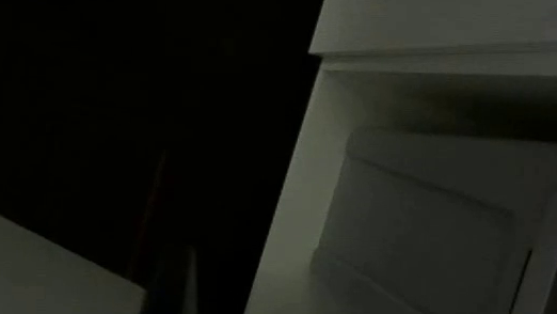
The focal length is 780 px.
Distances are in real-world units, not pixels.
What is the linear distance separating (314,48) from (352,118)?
0.111 metres

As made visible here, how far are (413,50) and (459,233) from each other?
0.196m

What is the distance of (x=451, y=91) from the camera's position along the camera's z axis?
0.823 metres

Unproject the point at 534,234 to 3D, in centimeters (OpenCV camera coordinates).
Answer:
(20.3, 6.2, 62.9)

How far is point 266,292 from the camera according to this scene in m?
1.108

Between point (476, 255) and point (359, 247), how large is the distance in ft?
0.858

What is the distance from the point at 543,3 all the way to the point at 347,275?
46.9 cm

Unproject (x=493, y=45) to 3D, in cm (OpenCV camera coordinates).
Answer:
(18.0, -9.3, 66.6)

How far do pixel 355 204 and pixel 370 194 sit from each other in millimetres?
40

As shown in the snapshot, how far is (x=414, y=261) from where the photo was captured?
2.699ft

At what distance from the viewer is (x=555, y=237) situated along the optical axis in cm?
55.7

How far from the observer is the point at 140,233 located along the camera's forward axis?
1205mm

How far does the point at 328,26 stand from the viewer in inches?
42.02

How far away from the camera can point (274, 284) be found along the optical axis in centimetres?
110.5

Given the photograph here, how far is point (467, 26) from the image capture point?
707mm

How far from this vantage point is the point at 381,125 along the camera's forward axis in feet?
3.506

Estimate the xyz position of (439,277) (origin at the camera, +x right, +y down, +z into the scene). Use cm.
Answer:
(15.7, 11.8, 76.8)
